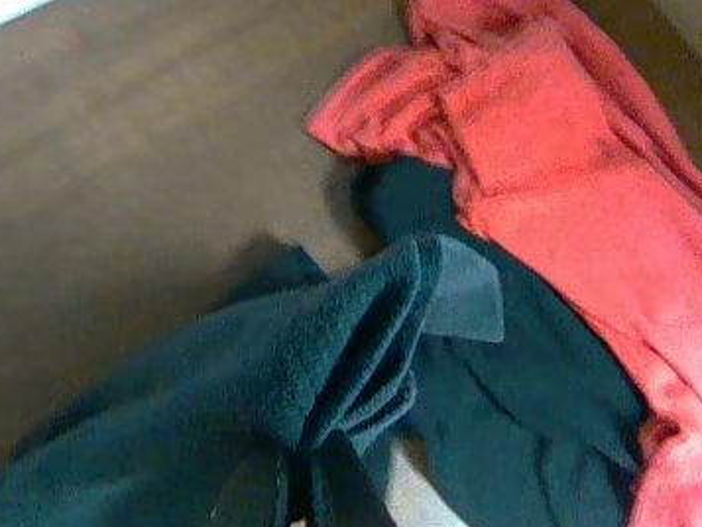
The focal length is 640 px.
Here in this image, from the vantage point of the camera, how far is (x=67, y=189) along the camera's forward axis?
1.445 feet

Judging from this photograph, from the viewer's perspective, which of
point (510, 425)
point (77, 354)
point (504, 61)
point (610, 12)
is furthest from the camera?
point (610, 12)

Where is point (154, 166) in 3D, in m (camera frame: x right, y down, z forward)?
(-0.144, -0.071, 0.454)

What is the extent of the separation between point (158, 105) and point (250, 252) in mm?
135

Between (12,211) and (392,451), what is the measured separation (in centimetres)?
31.1

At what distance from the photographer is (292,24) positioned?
49.9 cm

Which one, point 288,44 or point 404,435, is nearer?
point 404,435

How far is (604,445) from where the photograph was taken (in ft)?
1.426

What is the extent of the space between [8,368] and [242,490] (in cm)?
39.9

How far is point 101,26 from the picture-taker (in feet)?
1.557

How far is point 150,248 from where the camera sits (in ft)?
1.443

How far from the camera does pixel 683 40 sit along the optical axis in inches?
21.76

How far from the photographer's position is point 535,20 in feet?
1.624

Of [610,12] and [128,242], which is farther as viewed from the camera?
[610,12]

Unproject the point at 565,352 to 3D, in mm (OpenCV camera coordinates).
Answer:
(139, 58, 435)

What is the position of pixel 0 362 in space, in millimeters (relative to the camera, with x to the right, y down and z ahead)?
(-232, 66, 407)

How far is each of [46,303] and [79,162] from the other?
0.345ft

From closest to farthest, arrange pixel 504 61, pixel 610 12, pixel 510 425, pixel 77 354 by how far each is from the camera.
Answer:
pixel 77 354 < pixel 510 425 < pixel 504 61 < pixel 610 12

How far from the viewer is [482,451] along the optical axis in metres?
0.439

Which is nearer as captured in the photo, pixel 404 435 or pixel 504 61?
pixel 404 435

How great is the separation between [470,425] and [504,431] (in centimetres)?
2.4

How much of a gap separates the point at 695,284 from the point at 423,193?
0.643 ft

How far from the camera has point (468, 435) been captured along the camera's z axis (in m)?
0.439
